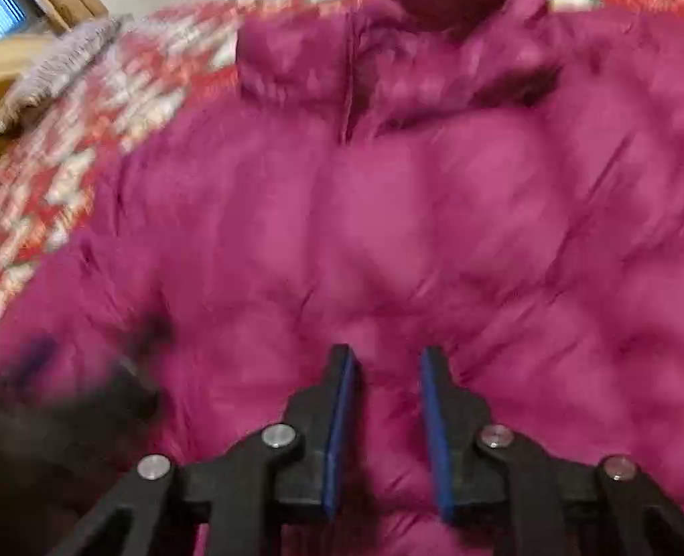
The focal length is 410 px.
Query: For my depth test, please say which of pixel x=655, y=377 and pixel x=423, y=182 is the farther object. Return JSON.
Result: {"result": "pixel x=423, y=182"}
Query: Please give distance of pixel x=73, y=6 from pixel x=527, y=516. Answer in cm. Return JSON.
Result: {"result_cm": 217.1}
Query: How far from the camera would you say pixel x=306, y=137 is? Answer in cm. Return JSON.
Result: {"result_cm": 20.7}
Query: Compute the depth of pixel x=527, y=516 in camera coordinates. Answer in cm. Return JSON.
Result: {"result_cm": 5.3}
Query: Could you estimate how far pixel x=73, y=6 is from the camera? Answer in cm. Return JSON.
Result: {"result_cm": 127.3}
